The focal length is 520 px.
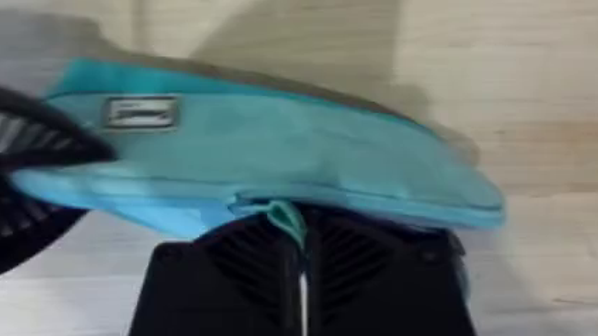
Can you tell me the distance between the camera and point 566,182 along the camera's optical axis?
318mm

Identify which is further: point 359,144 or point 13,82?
point 13,82

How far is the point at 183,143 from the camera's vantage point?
0.744ft

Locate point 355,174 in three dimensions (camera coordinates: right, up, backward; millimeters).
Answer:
(24, -3, -216)

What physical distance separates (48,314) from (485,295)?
0.288m

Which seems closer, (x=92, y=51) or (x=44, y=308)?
(x=92, y=51)

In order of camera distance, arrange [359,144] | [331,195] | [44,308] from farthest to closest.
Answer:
1. [44,308]
2. [359,144]
3. [331,195]

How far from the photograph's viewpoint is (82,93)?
10.33 inches

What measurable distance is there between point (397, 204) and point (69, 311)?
0.239 m

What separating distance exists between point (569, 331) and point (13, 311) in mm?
375

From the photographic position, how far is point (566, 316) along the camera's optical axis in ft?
1.159

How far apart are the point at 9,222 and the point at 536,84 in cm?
27.6

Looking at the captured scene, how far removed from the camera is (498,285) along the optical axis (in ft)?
1.122

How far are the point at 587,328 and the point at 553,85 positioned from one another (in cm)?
17.9

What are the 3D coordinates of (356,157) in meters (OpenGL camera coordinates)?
(0.025, 0.005, -0.225)

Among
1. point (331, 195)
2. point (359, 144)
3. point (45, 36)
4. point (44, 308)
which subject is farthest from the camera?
point (44, 308)

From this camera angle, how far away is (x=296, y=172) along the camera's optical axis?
0.701ft

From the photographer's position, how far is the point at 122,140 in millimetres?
228

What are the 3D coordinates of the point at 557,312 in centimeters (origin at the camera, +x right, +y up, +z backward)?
(17.7, -9.9, -35.1)

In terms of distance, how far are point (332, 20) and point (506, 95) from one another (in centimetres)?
10.9

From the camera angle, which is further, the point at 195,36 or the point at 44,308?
the point at 44,308

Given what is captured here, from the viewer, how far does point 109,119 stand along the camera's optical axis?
242mm

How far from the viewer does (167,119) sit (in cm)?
24.1
